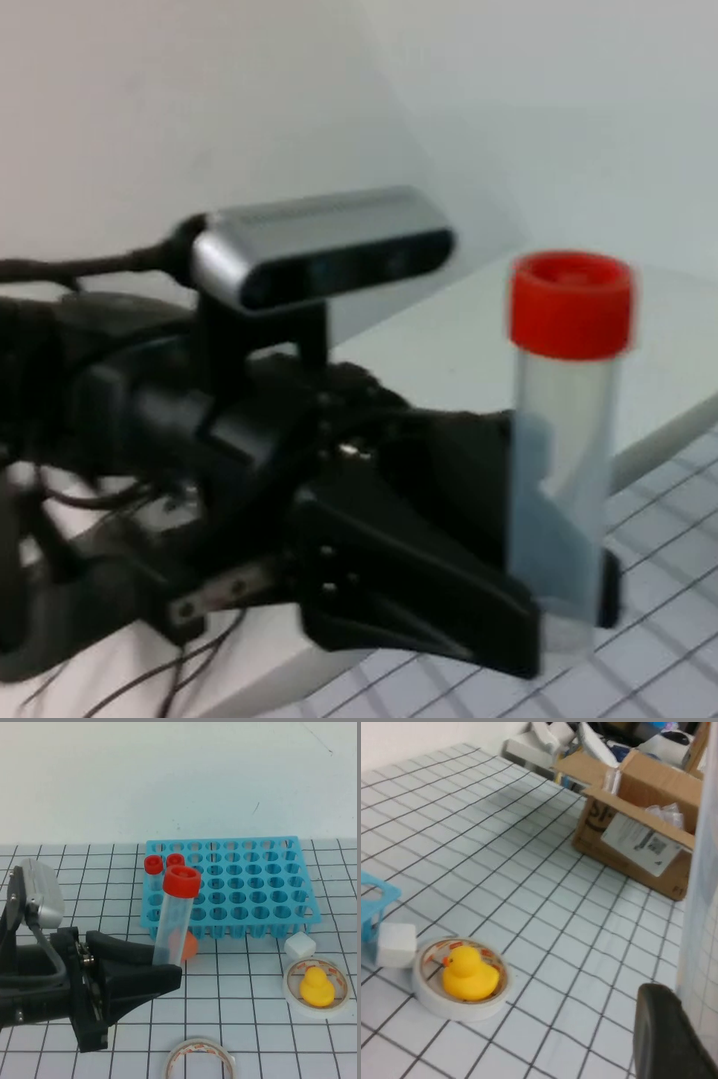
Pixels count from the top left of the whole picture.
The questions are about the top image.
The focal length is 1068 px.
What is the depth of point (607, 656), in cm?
61.8
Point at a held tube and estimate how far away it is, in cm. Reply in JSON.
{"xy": [566, 442], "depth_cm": 23.7}
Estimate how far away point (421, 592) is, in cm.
27.3
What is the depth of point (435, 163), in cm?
146.4
